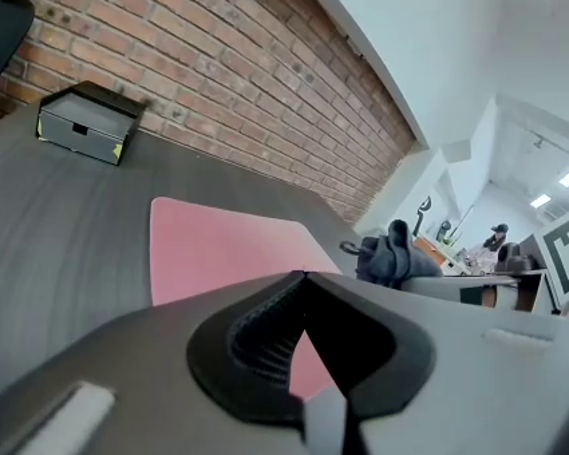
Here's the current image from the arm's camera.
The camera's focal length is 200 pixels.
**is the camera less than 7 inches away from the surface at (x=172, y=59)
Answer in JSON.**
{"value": false}

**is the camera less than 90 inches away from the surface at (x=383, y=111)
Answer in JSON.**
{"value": true}

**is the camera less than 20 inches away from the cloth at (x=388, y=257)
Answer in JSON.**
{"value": true}

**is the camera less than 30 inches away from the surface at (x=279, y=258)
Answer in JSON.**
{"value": true}

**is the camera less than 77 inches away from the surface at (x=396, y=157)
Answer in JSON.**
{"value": true}

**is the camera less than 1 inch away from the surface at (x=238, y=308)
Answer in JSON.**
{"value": false}

